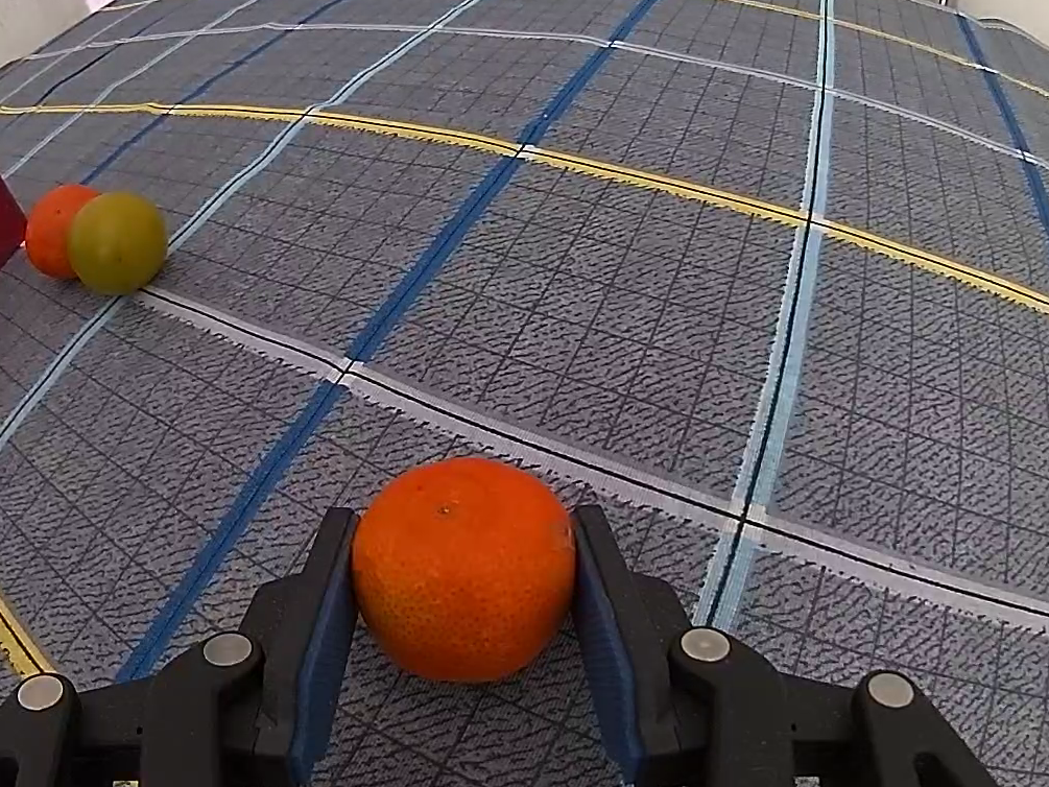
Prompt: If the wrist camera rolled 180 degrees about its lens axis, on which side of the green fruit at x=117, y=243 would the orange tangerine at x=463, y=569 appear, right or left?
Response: left

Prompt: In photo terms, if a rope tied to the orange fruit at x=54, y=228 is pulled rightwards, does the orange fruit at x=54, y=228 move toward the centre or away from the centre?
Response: toward the centre

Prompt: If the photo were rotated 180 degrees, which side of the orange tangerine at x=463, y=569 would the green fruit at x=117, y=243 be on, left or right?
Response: right

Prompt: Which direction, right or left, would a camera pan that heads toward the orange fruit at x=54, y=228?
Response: left

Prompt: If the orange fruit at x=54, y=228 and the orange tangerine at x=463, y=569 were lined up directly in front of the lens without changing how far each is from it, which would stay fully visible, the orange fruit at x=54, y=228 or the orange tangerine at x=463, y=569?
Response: the orange tangerine

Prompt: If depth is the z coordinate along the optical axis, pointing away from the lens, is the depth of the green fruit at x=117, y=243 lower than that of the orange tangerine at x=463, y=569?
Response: no

